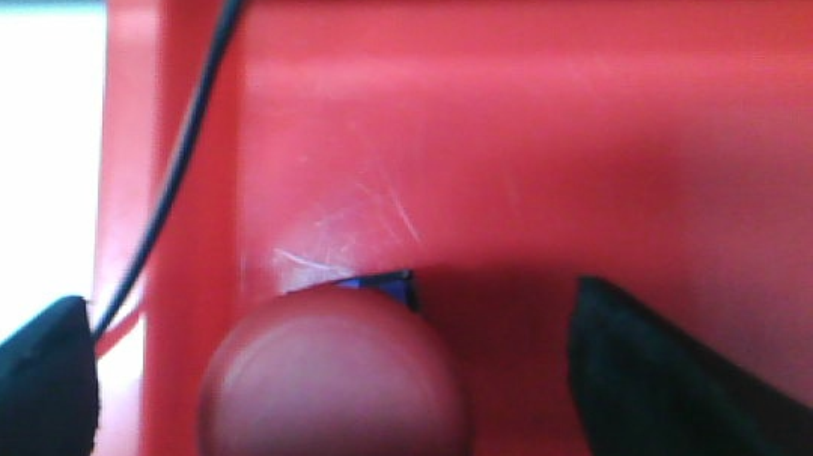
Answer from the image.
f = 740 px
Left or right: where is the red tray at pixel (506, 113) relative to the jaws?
right
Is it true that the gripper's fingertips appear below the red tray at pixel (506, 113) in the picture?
yes
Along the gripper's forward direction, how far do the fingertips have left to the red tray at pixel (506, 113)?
7.2 centimetres
